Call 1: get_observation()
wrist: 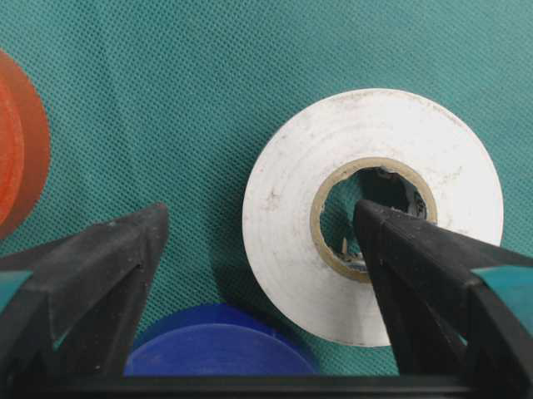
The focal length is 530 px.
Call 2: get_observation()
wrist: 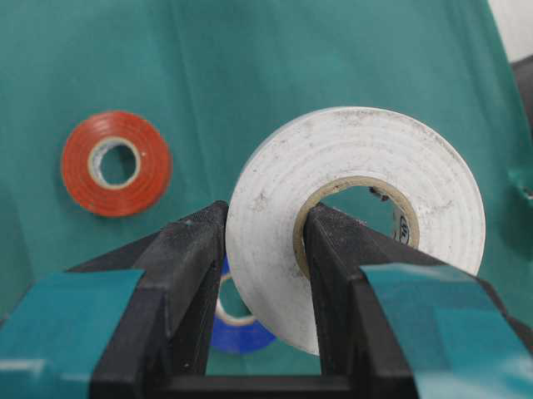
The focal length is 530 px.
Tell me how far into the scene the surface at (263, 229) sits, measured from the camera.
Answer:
About 5.9 inches
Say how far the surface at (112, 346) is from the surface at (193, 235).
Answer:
About 2.0 inches
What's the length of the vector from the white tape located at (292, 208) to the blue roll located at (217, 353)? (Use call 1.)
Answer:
About 1.9 inches
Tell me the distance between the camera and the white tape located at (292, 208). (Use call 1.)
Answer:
About 5.9 inches
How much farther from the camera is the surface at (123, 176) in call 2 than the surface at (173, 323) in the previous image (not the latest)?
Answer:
9.1 inches
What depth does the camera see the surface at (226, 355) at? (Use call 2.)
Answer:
About 15.0 inches
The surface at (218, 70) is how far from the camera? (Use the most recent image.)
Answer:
About 15.8 inches
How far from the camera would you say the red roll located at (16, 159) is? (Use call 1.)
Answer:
About 5.9 inches
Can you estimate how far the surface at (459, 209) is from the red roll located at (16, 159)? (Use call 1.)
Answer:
About 4.9 inches
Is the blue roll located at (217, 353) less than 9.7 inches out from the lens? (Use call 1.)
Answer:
Yes
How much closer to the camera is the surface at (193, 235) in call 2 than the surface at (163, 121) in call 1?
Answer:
1.6 inches
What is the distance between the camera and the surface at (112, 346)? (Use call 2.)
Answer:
About 3.1 inches
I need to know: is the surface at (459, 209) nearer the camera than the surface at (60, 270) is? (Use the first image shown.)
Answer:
No
